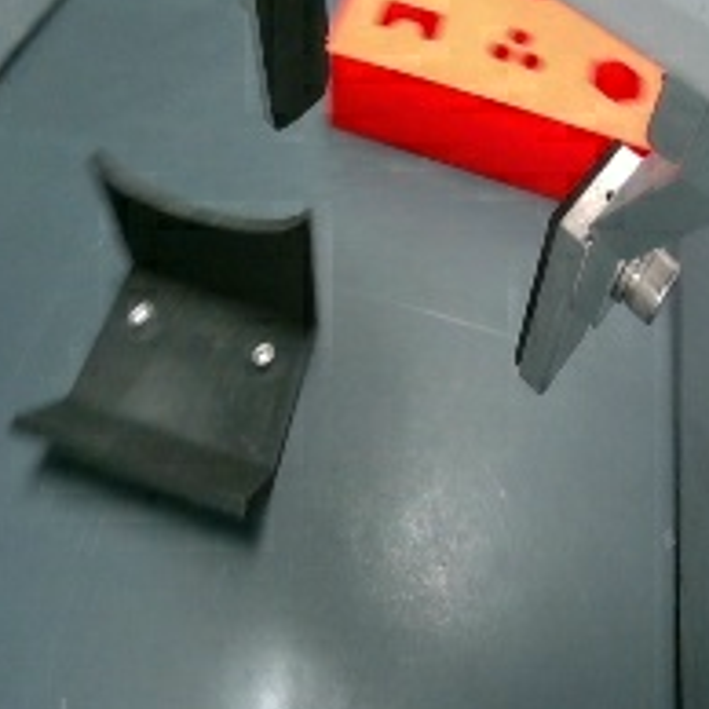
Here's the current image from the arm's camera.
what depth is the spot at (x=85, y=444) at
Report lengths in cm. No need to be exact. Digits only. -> 27
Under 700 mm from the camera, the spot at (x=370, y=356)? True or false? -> true
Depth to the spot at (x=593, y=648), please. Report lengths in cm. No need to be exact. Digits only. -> 27
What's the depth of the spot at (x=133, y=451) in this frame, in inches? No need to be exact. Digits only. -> 11
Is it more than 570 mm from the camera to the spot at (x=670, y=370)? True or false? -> false
